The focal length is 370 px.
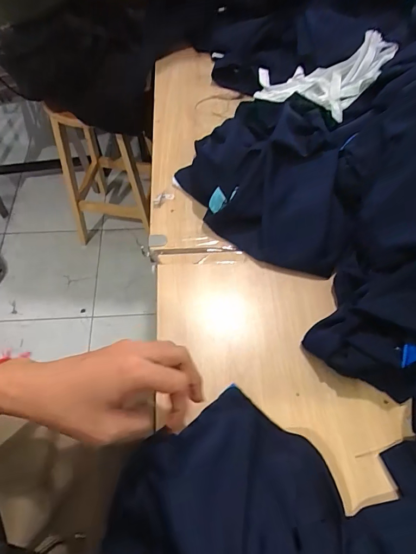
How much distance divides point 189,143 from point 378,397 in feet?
1.673

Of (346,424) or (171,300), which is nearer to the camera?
(346,424)

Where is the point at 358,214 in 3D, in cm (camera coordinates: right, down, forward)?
(21.0, -8.7, 52.2)

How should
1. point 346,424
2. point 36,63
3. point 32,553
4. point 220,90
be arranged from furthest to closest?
point 36,63 → point 220,90 → point 346,424 → point 32,553

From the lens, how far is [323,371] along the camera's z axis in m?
0.476

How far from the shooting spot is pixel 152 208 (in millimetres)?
611

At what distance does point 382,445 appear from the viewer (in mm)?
431

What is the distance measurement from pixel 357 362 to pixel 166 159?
45.7 cm

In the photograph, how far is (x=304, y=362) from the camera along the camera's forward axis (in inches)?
18.99

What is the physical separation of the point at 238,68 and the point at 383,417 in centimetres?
71.4

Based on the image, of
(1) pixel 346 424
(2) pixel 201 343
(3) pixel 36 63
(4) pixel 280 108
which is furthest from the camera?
(3) pixel 36 63

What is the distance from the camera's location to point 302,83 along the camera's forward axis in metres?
0.701

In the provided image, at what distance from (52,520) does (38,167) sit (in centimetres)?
166.6

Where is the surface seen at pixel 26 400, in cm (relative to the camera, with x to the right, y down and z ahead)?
(-14.8, 10.1, 30.5)

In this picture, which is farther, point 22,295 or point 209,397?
point 22,295

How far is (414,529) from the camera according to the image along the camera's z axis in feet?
1.197

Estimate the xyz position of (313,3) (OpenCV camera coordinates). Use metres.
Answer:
(0.202, -0.523, 0.715)

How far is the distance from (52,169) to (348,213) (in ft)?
5.235

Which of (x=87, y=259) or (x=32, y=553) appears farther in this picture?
(x=87, y=259)

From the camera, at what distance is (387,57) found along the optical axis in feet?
2.108

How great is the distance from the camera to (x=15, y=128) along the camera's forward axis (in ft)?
7.715

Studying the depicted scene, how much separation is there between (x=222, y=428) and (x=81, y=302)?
113.5 cm

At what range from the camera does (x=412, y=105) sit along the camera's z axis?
1.764 feet
